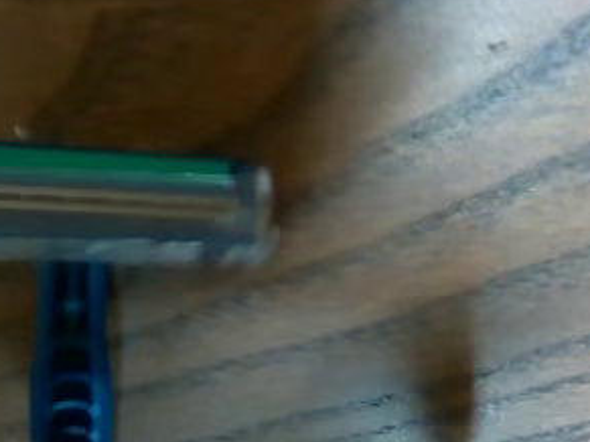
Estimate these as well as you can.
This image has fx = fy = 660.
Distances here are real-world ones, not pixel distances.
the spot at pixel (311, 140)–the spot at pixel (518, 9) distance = 1.1 in
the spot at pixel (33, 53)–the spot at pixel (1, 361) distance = 1.8 in
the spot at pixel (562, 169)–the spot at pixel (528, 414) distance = 1.5 in
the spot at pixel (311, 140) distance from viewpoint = 3.3 in
